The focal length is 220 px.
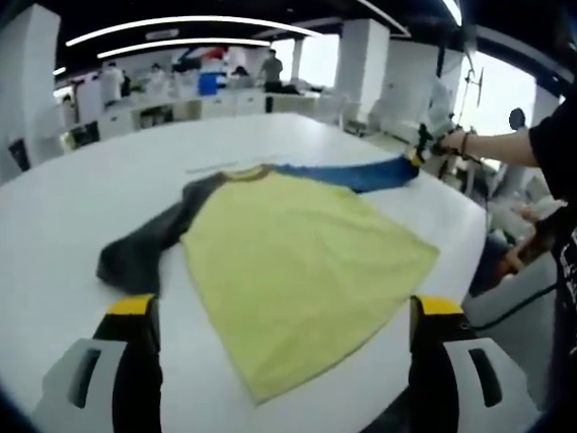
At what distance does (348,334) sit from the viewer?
0.693 ft

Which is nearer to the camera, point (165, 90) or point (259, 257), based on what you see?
point (259, 257)

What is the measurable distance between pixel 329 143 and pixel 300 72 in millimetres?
5911

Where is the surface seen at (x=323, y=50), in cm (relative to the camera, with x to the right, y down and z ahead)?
(97.8, -436.5, 439.5)

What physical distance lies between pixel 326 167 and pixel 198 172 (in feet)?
1.093

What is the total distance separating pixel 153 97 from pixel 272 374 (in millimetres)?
2481

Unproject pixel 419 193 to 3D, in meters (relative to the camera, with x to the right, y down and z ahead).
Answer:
(0.367, -0.061, 0.522)

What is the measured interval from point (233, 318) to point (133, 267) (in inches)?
5.99

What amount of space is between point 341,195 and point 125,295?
43.2 centimetres

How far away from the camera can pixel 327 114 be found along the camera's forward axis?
2.488 m

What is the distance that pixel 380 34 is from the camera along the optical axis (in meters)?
2.978

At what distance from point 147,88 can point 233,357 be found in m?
2.443

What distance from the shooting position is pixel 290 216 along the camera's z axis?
0.376 m

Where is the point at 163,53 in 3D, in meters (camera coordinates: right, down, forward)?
(-3.651, -4.766, 4.152)

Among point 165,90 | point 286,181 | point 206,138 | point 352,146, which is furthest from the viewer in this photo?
point 165,90

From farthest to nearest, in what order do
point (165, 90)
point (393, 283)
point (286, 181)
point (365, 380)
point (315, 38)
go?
1. point (315, 38)
2. point (165, 90)
3. point (286, 181)
4. point (393, 283)
5. point (365, 380)

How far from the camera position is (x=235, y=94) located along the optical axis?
216.0 centimetres

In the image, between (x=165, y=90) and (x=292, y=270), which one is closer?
(x=292, y=270)

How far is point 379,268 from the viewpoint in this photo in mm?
296

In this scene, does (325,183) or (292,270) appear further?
(325,183)

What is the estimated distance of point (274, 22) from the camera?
380.6cm

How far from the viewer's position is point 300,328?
0.216m

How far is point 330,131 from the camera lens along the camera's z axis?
0.937 meters
